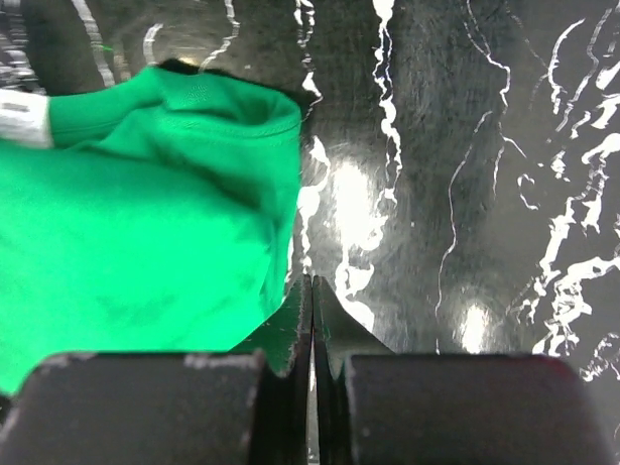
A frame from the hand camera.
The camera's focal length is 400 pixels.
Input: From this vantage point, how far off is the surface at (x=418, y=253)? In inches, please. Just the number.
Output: 9.3
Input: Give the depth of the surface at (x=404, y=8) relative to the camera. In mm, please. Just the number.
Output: 173
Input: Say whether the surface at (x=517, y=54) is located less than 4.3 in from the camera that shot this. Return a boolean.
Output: False
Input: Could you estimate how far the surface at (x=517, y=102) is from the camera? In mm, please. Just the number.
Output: 189
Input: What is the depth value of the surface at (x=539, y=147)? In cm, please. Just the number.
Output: 19.9
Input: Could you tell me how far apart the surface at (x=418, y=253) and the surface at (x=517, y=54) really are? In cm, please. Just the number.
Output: 11.4
